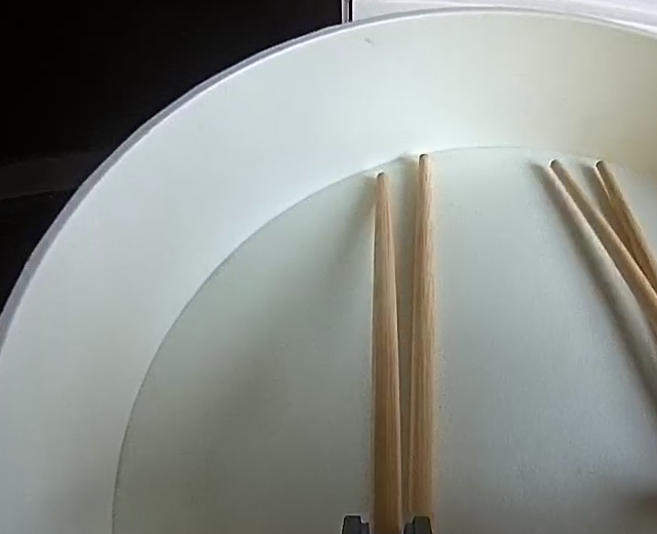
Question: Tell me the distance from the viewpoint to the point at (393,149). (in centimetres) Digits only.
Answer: 22.1

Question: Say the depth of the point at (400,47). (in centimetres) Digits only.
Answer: 19.5

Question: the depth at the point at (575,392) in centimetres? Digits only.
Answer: 16.7

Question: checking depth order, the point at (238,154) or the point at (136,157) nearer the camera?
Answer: point at (136,157)

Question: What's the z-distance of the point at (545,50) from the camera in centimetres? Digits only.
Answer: 20.1

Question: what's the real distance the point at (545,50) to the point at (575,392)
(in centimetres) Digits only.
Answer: 11.7

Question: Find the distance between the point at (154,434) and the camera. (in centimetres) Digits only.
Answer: 16.5

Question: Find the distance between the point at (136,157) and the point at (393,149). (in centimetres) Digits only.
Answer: 9.7

